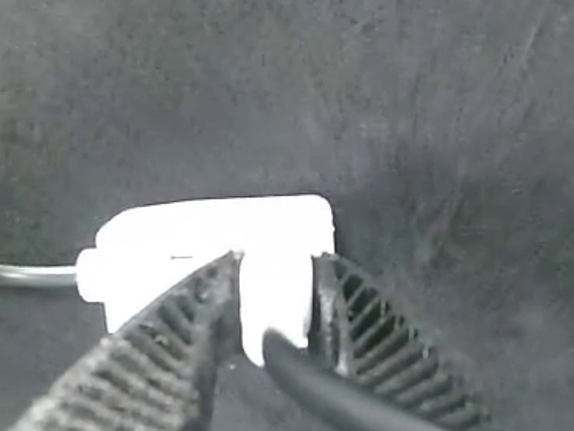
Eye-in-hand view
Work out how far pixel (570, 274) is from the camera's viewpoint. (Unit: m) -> 0.155 m
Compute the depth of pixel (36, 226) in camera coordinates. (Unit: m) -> 0.169 m
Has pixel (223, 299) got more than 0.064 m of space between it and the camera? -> yes
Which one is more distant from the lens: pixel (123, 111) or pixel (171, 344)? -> pixel (123, 111)
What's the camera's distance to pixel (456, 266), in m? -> 0.158 m
